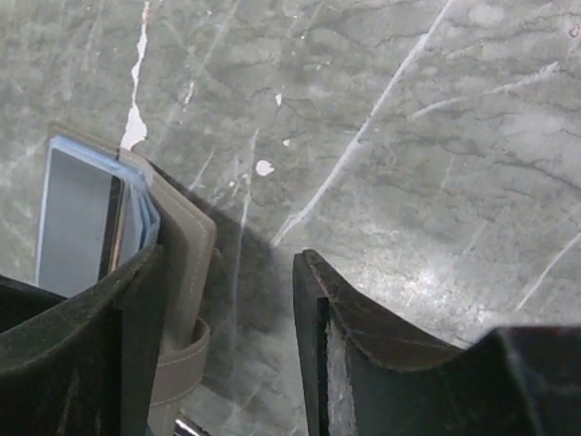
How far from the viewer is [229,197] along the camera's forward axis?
0.754 feet

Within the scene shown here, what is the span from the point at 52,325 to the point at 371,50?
0.471 feet

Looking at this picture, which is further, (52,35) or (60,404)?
(52,35)

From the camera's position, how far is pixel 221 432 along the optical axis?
0.825 ft

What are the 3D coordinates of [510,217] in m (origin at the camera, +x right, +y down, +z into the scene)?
(0.069, 0.000, 0.171)

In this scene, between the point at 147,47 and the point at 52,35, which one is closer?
the point at 147,47

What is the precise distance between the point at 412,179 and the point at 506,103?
3.8cm

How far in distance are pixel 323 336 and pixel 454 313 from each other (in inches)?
3.66

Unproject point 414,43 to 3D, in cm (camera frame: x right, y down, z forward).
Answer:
(4.2, -5.9, 17.9)

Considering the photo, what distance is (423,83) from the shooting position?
17.9 centimetres

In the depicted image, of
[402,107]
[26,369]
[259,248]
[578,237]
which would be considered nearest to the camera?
[26,369]

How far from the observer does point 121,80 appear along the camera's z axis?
0.843ft

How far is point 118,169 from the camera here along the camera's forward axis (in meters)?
0.253

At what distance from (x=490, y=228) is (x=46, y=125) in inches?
9.72

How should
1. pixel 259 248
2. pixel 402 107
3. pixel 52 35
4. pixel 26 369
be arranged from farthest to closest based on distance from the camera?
pixel 52 35 → pixel 259 248 → pixel 402 107 → pixel 26 369

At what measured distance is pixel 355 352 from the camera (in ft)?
0.254

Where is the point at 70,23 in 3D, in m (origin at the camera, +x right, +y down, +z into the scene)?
(-0.120, -0.106, 0.272)

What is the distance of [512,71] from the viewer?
0.165 metres

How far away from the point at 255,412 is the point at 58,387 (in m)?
0.177

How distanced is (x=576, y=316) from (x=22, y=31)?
0.312 meters

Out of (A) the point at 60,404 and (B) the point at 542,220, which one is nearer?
(A) the point at 60,404

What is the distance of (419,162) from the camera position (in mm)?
184

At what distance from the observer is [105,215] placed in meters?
0.258
